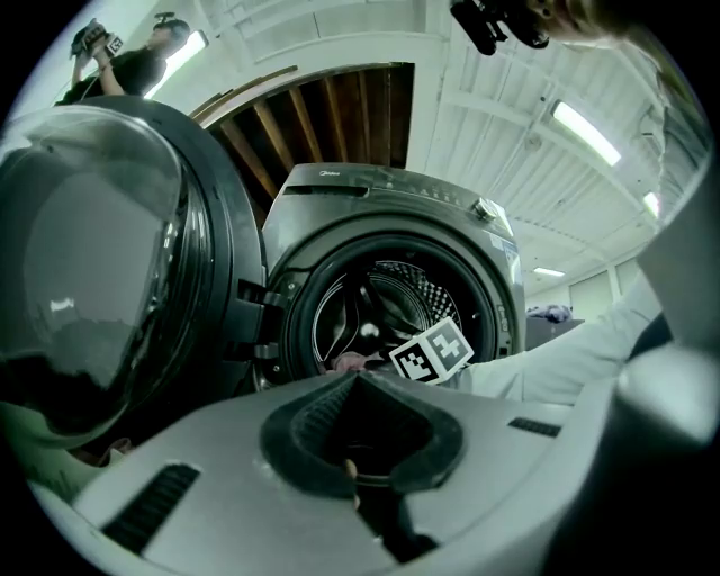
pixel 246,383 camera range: 21 centimeters.
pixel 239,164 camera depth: 108 centimeters.
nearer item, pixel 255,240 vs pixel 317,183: Pixel 255,240.
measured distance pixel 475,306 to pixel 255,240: 40 centimeters.
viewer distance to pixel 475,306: 30 centimeters.
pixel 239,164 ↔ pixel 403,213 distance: 163 centimeters.
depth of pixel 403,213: 31 centimeters.
